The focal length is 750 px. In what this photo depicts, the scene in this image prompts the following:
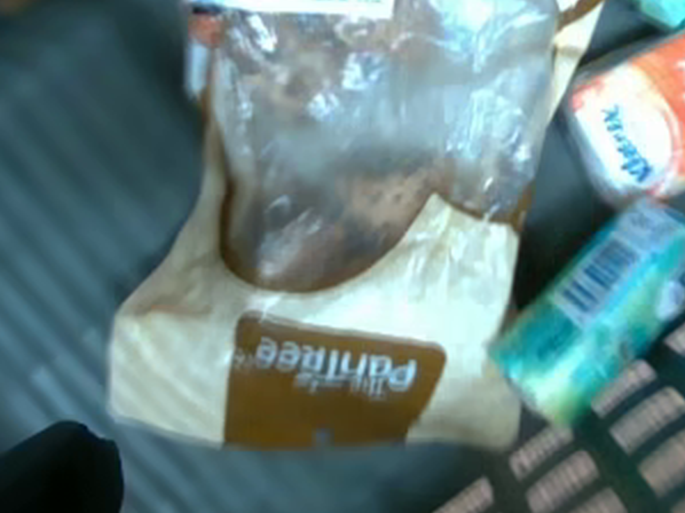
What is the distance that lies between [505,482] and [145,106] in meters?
0.190

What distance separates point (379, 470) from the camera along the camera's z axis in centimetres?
30.2

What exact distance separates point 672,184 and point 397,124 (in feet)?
0.335

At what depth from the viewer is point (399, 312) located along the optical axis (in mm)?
245

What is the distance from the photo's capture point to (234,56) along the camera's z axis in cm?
23.7

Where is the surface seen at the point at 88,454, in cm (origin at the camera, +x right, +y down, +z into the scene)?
(-3.1, 2.5, 9.8)

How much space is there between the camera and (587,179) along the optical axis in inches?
10.98

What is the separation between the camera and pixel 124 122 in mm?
279

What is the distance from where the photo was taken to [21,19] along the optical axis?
260 millimetres

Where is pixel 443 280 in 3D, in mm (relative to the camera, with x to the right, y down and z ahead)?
(33, 8, 240)

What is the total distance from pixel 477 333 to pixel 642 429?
0.211ft

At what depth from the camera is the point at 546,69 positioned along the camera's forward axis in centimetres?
23.6

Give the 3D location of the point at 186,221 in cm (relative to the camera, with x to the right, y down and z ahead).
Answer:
(-5.8, -1.4, 28.6)

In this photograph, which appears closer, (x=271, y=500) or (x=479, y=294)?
(x=479, y=294)

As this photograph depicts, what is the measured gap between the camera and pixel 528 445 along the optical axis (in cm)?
27.8

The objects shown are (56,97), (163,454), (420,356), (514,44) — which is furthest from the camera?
(163,454)

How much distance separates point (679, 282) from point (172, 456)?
0.203m

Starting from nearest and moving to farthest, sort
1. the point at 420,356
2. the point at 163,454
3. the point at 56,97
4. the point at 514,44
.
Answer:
the point at 514,44
the point at 420,356
the point at 56,97
the point at 163,454

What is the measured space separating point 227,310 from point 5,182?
10.2cm

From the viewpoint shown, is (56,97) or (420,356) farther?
(56,97)

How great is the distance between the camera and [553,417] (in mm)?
258

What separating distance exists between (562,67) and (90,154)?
0.173 meters
